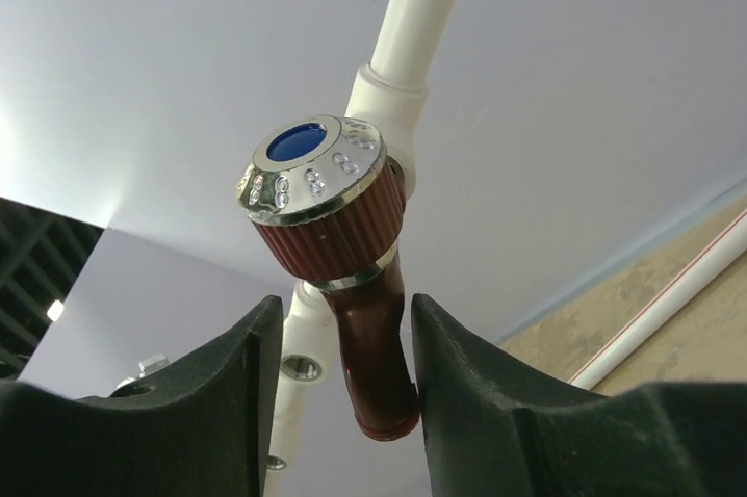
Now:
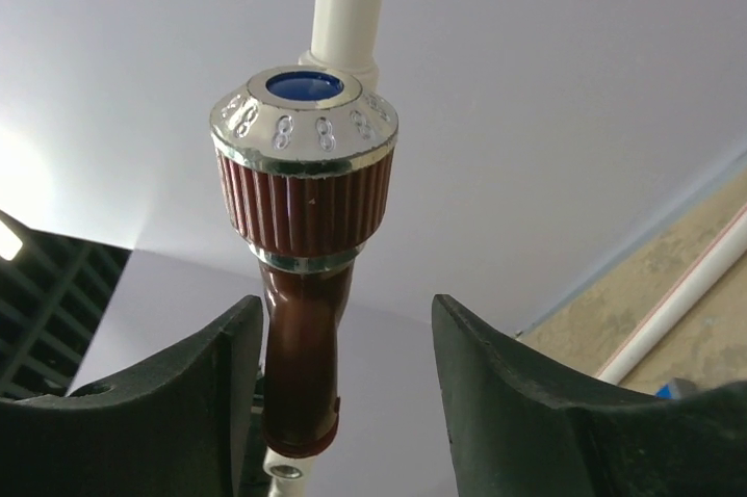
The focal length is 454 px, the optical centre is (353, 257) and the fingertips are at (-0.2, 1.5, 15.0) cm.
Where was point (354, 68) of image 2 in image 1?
[409, 86]
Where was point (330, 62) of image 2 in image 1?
[389, 78]
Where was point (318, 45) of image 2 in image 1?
[380, 59]
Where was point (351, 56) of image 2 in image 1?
[410, 74]
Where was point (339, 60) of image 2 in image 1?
[400, 77]
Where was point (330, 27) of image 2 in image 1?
[396, 43]
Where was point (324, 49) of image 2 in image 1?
[385, 64]
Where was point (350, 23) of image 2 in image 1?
[416, 42]
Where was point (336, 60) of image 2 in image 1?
[397, 76]
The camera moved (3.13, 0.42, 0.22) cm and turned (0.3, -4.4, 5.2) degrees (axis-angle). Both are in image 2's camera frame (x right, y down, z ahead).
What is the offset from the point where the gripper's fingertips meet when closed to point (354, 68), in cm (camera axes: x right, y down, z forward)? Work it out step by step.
Match in image 1: (409, 86)
Lens distortion: small
Corrected for the turn = (409, 86) rotated by (-0.3, 4.4, -5.2) degrees = (429, 81)
Shift in x = 429 - 354 = 75 px
Pixels from centre = 429 - 353 = 76 px
Depth = (focal length · move right - pixels from centre · move ahead) / shift = (454 · 3.13 - 76 · 0.22) / 75 = (1421.02 - 16.72) / 75 = 1404.3 / 75 = 18.7 cm
Right of the camera = (x - centre x) · depth / focal length = (354 - 353) · 18.7 / 454 = 0.0 cm
Down from the camera = (y - centre y) · depth / focal length = (68 - 257) · 18.7 / 454 = -7.8 cm
Offset = (right, down, depth) - fingertips = (0.0, -7.8, 18.7) - (-0.2, 1.5, 15.0) = (0.2, -9.3, 3.7) cm
Would closing now pinch that exact spot? no
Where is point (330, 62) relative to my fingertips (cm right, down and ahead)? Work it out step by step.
Match in image 1: (389, 78)
Lens distortion: small
Corrected for the turn = (389, 78) rotated by (-0.3, 4.4, -5.2) degrees = (408, 75)
Shift in x = 408 - 330 = 78 px
Pixels from centre = 408 - 353 = 55 px
Depth = (focal length · move right - pixels from centre · move ahead) / shift = (454 · 3.13 - 55 · 0.22) / 78 = (1421.02 - 12.1) / 78 = 1408.92 / 78 = 18.1 cm
Right of the camera = (x - centre x) · depth / focal length = (330 - 353) · 18.1 / 454 = -0.9 cm
Down from the camera = (y - centre y) · depth / focal length = (62 - 257) · 18.1 / 454 = -7.8 cm
Offset = (right, down, depth) - fingertips = (-0.9, -7.8, 18.1) - (-0.2, 1.5, 15.0) = (-0.7, -9.3, 3.1) cm
Would closing now pinch that exact spot? no
